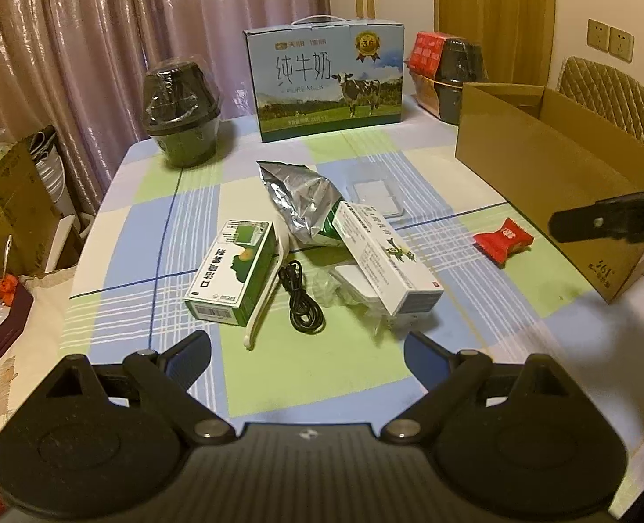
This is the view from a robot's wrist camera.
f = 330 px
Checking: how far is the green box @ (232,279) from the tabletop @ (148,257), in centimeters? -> Looks like 14.6 cm.
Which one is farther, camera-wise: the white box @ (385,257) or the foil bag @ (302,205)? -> It would be the foil bag.
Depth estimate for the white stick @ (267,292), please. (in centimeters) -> The white stick @ (267,292) sits about 29.6 cm away.
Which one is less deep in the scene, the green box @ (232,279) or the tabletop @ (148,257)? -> Closer: the green box
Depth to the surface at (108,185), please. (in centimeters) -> Looks like 133.0 cm.
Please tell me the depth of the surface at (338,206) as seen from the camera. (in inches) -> The depth is 13.1 in.
